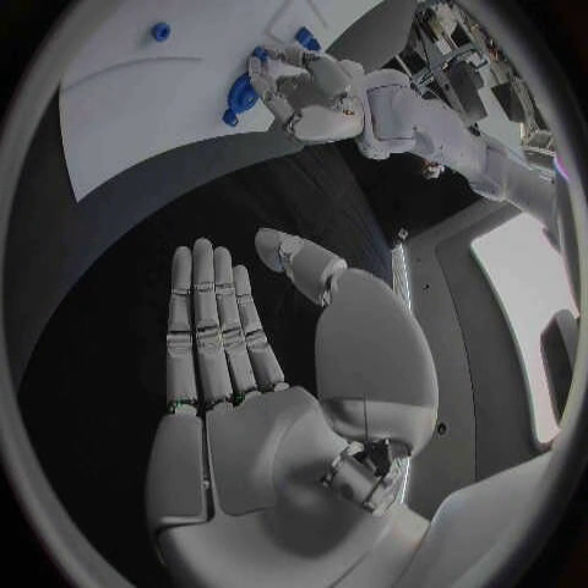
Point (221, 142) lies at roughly 256 millimeters from the camera.
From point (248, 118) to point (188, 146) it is 130 millimeters.
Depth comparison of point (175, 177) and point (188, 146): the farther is point (175, 177).
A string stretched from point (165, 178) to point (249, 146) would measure 230 millimeters.
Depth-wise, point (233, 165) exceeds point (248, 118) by 122 millimeters.
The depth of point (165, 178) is 204 millimeters.
